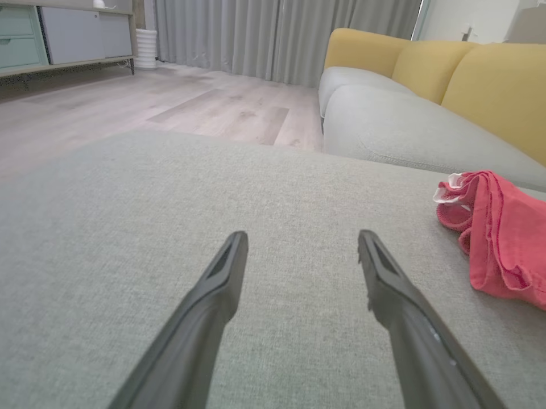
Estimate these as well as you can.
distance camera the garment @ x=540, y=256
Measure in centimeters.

Around 17.8 cm

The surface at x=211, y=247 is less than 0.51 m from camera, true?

Yep

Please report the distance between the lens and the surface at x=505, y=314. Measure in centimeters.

Around 18.2 cm

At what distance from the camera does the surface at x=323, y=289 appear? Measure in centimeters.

Around 19.2 cm

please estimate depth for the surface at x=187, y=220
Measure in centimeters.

Around 24.7 cm

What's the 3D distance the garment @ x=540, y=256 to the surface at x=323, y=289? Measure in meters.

Around 0.161 m

